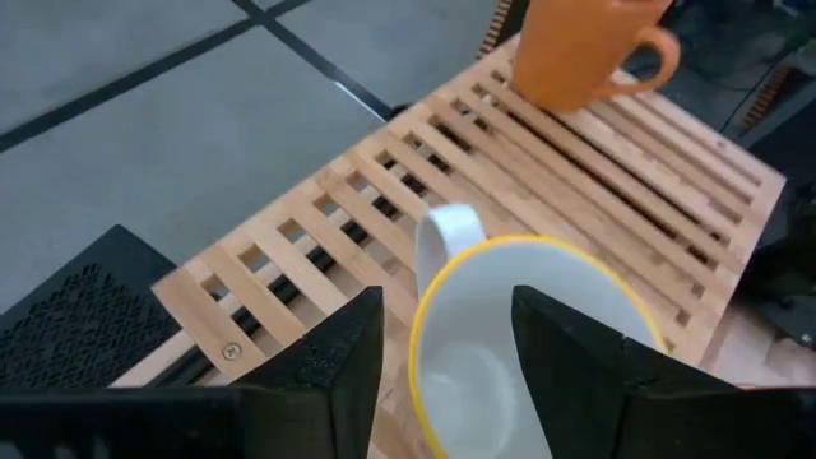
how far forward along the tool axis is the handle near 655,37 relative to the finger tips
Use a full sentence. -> The remaining forward travel before the fingers are even with the handle near 655,37 is 19.8 cm.
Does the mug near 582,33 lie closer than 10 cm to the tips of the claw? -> no
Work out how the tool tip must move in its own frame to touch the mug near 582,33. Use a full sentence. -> In the end effector's own frame, reaching the mug near 582,33 takes a move of 10.3 cm to the right, 8.8 cm up and 20.8 cm forward.
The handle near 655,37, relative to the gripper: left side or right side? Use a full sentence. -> To center on the handle near 655,37, the arm must translate right.
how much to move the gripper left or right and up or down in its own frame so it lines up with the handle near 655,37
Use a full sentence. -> To center the handle near 655,37 on the tool axis, the gripper moves 14.8 cm to the right and 8.5 cm up.
